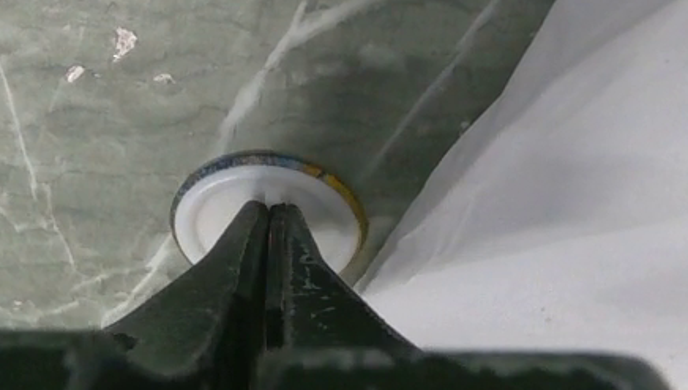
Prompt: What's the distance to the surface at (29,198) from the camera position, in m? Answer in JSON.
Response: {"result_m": 0.150}

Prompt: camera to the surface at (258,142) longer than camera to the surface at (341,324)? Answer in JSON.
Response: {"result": true}

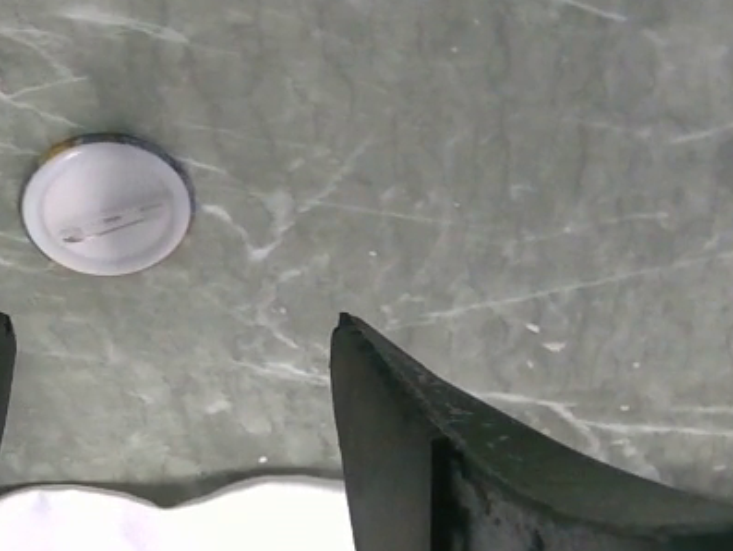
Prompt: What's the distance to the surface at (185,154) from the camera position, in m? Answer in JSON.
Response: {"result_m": 0.187}

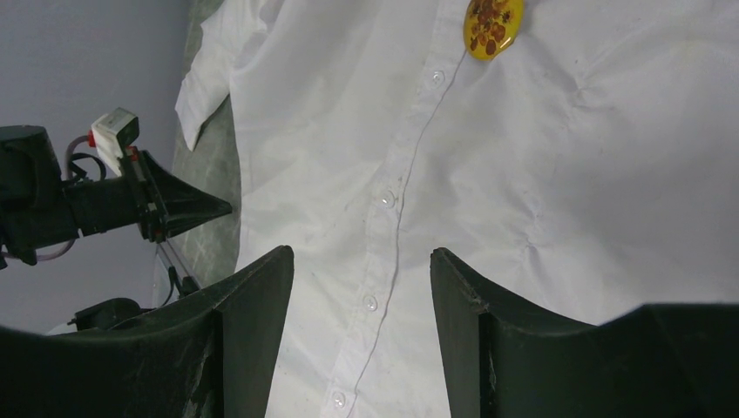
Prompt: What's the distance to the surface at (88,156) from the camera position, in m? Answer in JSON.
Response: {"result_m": 0.442}

